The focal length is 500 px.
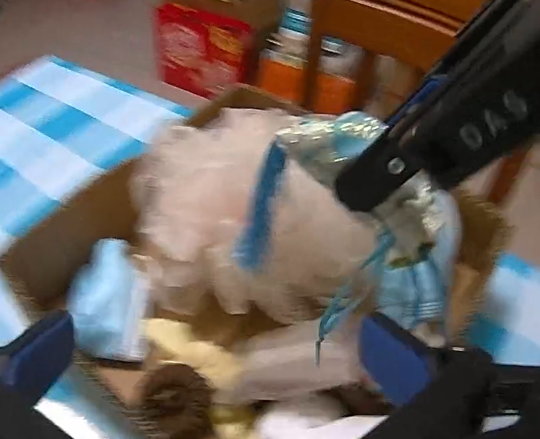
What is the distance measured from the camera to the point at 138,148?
0.477 m

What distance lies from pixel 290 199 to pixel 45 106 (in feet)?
1.293

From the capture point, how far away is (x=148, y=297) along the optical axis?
318mm

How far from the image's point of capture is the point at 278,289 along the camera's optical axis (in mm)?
275

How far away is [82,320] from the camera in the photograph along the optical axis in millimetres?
285

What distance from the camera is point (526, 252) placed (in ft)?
4.594

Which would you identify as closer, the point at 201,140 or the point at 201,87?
the point at 201,140

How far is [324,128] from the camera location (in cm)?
19.4

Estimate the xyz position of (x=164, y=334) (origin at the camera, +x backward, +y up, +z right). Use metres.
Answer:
(-0.283, -0.068, -0.061)

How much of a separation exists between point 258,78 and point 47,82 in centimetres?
135.4

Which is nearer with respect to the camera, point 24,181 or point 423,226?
point 423,226

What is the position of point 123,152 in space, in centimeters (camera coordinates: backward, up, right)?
(-47.2, 6.5, -14.3)

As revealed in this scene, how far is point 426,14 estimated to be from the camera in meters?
0.615

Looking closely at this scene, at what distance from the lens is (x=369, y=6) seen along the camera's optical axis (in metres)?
0.646

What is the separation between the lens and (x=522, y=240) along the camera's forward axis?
1.436 meters

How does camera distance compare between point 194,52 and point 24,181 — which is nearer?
point 24,181

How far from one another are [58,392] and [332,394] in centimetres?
17.8

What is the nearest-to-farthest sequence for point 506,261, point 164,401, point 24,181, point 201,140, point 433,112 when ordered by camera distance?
point 433,112
point 164,401
point 201,140
point 506,261
point 24,181

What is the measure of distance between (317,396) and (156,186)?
0.513ft

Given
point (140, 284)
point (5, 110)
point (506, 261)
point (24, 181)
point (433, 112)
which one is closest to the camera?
point (433, 112)

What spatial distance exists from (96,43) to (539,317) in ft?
7.893

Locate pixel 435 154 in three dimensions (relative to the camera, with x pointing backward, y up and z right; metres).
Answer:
(-0.112, 0.015, 0.039)
